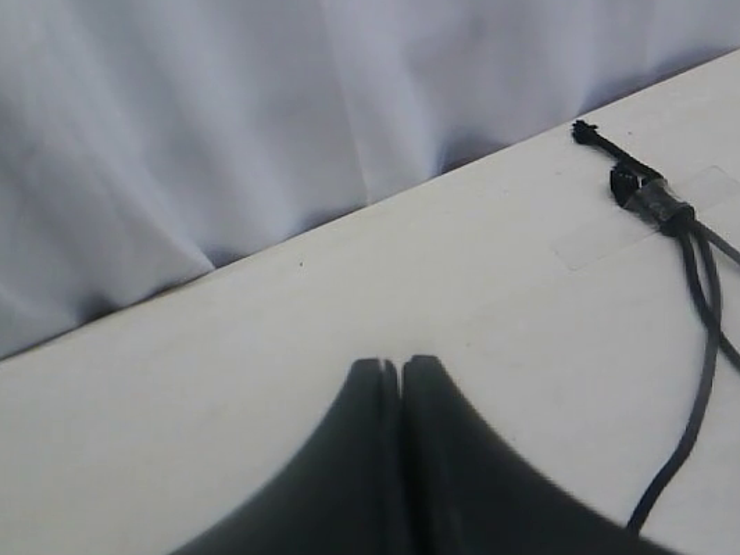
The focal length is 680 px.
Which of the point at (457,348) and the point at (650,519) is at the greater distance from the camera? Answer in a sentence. The point at (457,348) is deeper.
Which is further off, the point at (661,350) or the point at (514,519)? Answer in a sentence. The point at (661,350) is farther.
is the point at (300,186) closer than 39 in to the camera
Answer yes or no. Yes.
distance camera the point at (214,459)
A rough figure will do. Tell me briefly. 17 in from the camera.
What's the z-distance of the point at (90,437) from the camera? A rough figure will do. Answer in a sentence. It's roughly 18 in from the lens.
